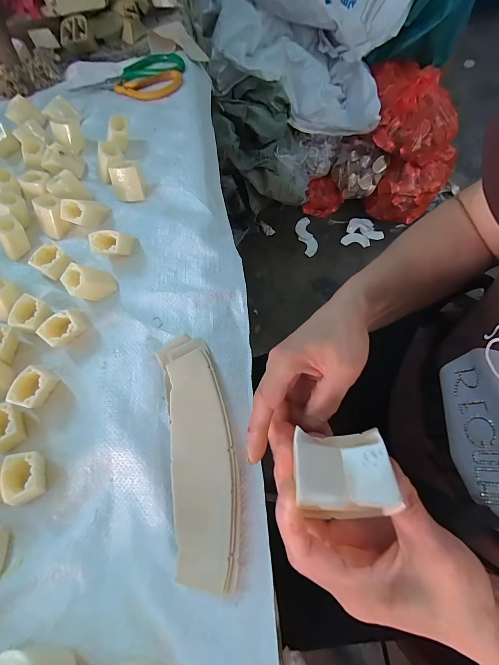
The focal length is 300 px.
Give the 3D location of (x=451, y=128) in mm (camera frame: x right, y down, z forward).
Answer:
(693, -701, 1039)

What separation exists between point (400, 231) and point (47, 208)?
1243mm

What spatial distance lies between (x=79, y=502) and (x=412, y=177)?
4.297 ft

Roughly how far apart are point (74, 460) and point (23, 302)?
16.9cm

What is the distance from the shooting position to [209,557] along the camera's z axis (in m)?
0.232

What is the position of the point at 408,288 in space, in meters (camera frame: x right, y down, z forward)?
(0.141, -0.039, 0.269)

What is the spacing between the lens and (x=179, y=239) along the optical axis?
1.179 feet

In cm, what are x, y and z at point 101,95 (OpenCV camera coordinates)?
(-23.8, -38.0, 48.5)

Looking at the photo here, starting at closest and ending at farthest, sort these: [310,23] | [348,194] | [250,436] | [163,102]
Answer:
[250,436] → [163,102] → [310,23] → [348,194]

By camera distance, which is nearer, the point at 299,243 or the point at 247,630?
the point at 247,630

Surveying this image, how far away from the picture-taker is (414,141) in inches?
39.66

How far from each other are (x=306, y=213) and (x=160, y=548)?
1.253m

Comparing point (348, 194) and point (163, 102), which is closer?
point (163, 102)

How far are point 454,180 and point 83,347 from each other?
1.533 metres

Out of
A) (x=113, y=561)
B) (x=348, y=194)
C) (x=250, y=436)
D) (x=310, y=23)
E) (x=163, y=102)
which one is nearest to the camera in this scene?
(x=250, y=436)

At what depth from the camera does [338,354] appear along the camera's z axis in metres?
0.207

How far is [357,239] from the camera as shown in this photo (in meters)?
1.191

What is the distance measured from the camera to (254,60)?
2.783ft

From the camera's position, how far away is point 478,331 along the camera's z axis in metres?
0.230

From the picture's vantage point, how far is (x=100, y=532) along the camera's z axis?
0.255 meters

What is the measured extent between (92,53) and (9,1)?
0.138m

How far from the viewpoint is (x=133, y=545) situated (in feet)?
0.814

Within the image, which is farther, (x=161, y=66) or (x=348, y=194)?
(x=348, y=194)
